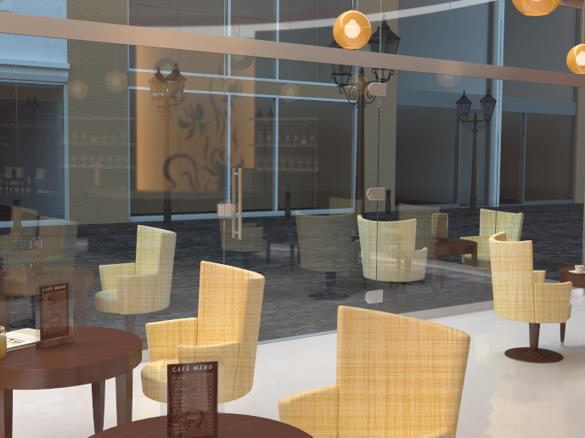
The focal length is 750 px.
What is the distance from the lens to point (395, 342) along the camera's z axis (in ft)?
10.6

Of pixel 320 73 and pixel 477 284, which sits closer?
pixel 320 73

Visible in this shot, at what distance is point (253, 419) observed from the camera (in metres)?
2.86

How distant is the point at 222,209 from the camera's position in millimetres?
6351

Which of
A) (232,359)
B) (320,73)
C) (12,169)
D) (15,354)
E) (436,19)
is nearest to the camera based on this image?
(15,354)

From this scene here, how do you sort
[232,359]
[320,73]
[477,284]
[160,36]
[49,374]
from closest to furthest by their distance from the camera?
[49,374] → [232,359] → [160,36] → [320,73] → [477,284]

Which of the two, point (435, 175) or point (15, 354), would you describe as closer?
point (15, 354)

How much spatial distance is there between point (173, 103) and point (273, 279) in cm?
177

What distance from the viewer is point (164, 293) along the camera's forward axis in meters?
6.15

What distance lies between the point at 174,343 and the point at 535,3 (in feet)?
9.43

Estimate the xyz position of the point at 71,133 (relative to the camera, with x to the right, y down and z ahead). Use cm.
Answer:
(-163, -63, 566)

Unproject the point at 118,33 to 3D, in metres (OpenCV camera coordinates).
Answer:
(-1.32, -1.41, 5.77)

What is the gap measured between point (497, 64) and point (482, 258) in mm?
2093

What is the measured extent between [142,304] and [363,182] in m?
2.38

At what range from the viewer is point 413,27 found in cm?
729

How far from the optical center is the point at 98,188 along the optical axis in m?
5.80

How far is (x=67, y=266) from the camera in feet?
18.8

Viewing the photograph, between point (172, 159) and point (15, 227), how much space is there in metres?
1.30

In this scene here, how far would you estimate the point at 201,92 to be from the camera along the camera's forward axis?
20.3 feet

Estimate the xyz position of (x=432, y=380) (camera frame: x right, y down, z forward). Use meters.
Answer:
(0.57, 0.66, 3.07)

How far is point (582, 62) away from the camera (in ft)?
23.3

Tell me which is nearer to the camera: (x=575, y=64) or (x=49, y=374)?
(x=49, y=374)

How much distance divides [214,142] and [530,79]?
392cm
